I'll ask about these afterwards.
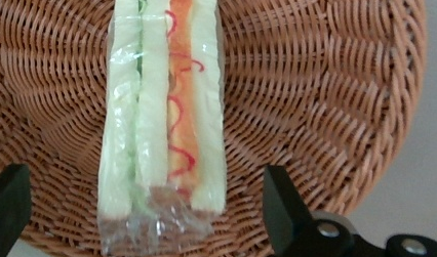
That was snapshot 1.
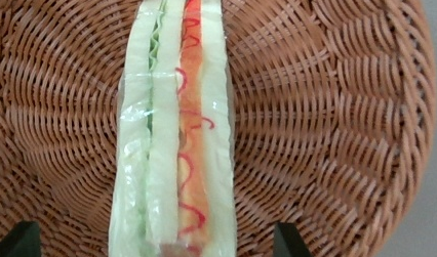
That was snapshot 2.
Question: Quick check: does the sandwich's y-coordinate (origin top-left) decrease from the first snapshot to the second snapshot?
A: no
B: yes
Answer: A

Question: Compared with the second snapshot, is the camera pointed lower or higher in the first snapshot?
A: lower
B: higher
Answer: A

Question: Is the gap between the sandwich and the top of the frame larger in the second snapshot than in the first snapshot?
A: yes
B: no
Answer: A

